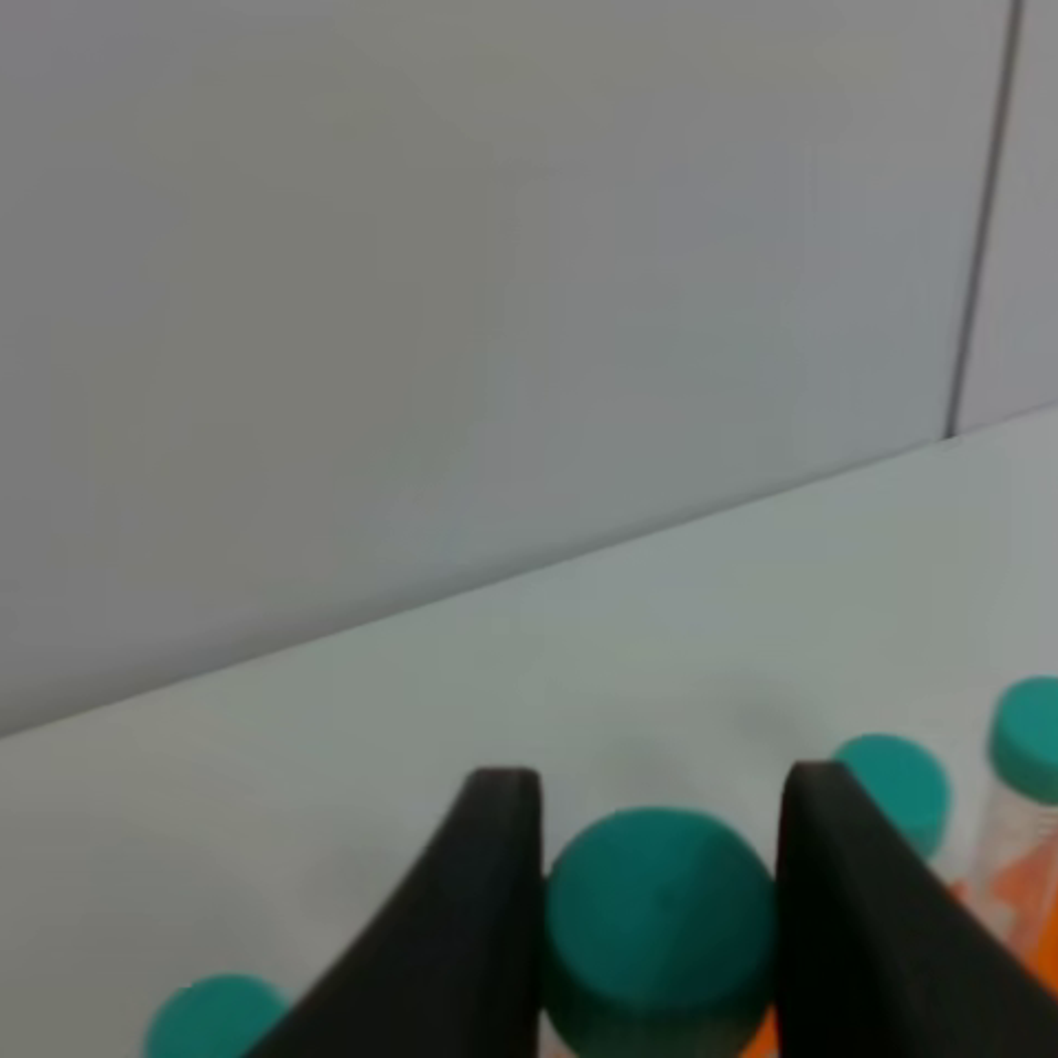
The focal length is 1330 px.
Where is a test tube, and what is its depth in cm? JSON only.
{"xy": [662, 922], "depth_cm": 10.9}
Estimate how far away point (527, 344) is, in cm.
35.4
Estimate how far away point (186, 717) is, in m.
0.35
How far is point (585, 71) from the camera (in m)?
0.31
